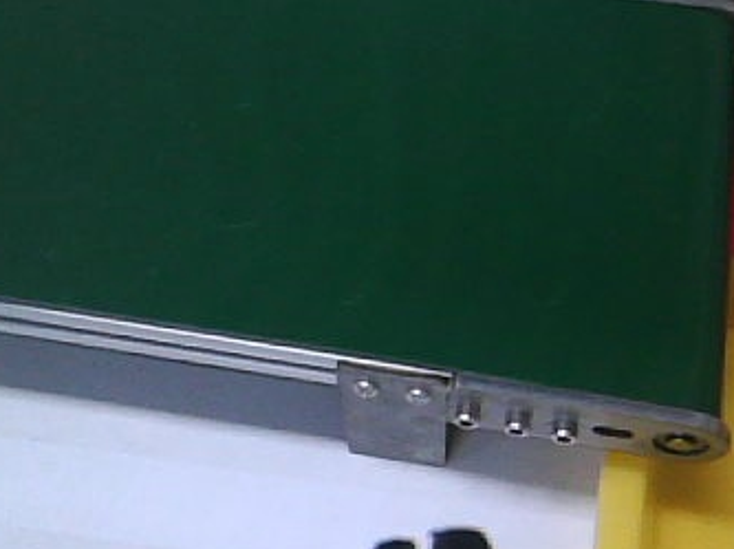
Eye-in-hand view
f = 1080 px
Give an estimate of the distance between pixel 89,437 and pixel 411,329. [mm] About 130 mm.
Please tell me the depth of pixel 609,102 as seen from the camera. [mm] About 353 mm.
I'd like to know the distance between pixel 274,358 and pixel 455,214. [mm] About 71 mm.
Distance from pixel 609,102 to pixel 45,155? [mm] About 180 mm.
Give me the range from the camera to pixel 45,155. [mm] About 348 mm.
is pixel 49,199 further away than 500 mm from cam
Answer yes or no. No.
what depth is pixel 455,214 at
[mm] About 334 mm.
